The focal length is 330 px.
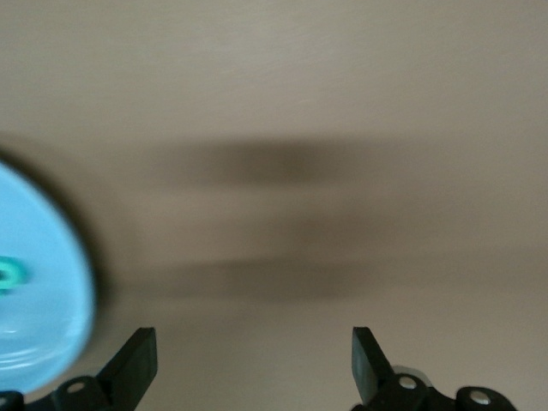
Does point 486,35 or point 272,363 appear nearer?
point 486,35

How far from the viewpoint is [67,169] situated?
0.221m

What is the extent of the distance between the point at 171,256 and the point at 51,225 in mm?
77

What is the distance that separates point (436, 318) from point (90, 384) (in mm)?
242

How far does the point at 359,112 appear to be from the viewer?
211mm

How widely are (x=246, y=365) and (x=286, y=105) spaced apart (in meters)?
0.205

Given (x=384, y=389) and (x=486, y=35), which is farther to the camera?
(x=486, y=35)

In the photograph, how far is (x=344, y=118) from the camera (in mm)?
212

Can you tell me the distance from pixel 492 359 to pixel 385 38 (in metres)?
0.263

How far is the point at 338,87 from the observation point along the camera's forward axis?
207 mm

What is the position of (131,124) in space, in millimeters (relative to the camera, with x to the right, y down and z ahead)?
(-91, -52, 213)

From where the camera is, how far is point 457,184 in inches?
8.85

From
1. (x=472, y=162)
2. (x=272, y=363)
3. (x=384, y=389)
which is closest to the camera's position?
(x=384, y=389)

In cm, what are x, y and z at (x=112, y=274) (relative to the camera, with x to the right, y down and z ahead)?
(-11.9, 5.1, 24.4)

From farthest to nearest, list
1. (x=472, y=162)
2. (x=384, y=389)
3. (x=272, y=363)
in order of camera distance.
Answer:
(x=272, y=363)
(x=472, y=162)
(x=384, y=389)

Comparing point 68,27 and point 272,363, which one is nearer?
point 68,27

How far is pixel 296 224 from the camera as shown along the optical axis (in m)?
0.233

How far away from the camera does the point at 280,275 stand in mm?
245

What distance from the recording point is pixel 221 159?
220 millimetres

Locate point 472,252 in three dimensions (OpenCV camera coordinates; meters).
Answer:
(0.146, 0.034, 0.240)

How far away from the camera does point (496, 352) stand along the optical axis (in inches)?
10.48

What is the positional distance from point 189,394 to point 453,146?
28.1 cm

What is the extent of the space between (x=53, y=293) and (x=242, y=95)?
0.195m
